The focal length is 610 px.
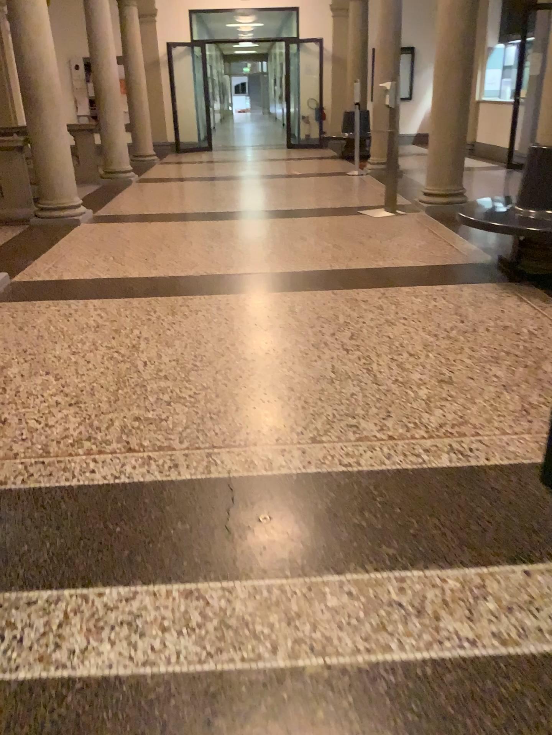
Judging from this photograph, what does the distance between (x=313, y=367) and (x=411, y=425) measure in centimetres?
67

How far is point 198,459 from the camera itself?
2287 millimetres

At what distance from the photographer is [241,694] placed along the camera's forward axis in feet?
4.56

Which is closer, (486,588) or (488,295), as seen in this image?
(486,588)

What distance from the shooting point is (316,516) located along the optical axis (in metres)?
1.96

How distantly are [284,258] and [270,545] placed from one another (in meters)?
3.30

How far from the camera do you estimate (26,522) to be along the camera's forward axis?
6.49 feet

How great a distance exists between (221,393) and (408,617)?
4.69 feet

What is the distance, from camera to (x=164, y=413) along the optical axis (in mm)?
2619

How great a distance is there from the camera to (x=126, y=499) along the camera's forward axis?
2072mm

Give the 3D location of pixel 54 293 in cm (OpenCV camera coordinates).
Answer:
(-153, -46, 426)

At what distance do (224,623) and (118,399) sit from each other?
4.60 ft

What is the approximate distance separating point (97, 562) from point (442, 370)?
182cm

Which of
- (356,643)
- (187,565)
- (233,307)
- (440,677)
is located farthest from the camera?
(233,307)

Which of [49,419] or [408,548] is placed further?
[49,419]

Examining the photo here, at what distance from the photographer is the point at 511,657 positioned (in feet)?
4.80

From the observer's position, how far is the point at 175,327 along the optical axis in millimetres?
3568

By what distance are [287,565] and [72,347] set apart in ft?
6.74

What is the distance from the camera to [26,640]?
1540 mm

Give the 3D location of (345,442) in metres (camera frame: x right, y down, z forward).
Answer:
(0.27, 0.32, 2.37)

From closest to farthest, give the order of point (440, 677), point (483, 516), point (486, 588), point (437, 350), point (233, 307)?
point (440, 677) → point (486, 588) → point (483, 516) → point (437, 350) → point (233, 307)

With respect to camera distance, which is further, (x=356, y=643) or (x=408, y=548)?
(x=408, y=548)

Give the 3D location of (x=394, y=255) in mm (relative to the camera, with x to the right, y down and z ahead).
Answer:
(945, -825, 4852)
